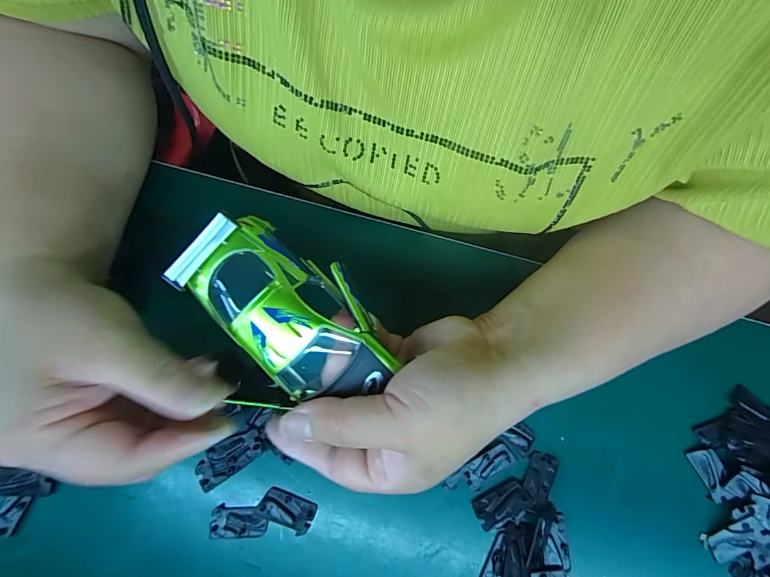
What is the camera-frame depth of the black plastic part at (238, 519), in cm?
25.5
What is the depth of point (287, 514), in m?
0.257
